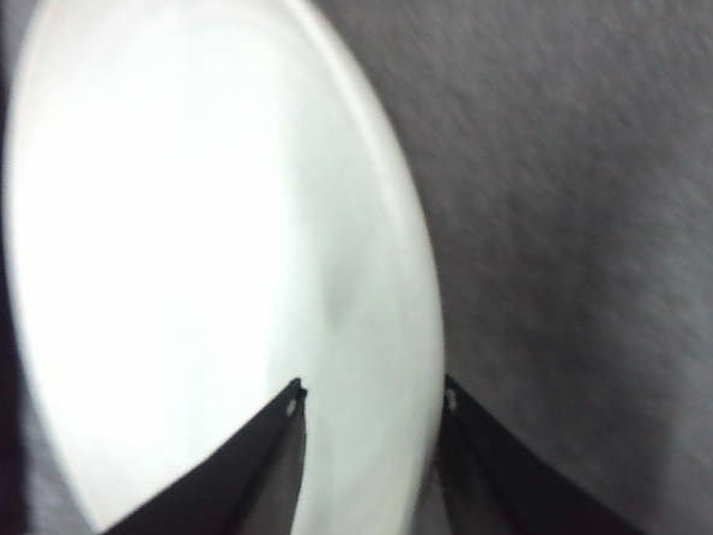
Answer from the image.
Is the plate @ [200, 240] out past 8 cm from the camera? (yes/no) Yes.
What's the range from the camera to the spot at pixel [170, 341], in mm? 208 mm.
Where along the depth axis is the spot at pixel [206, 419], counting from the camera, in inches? 7.7 in.
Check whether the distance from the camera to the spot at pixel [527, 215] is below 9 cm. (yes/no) No.
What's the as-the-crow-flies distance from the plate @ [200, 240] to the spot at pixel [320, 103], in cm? 6.9 cm.
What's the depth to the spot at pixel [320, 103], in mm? 147 mm.
